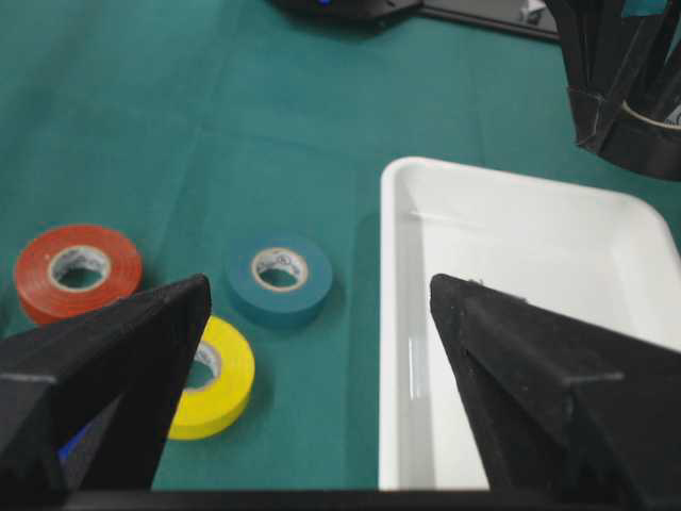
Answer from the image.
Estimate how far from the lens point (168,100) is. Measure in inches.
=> 22.2 inches
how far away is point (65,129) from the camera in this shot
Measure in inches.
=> 20.4 inches
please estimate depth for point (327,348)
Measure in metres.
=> 0.437 metres
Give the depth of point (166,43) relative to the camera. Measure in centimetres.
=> 61.5 centimetres
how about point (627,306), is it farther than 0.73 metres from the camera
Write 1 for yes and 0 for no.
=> 0
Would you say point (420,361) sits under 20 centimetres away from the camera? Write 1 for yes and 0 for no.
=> 0
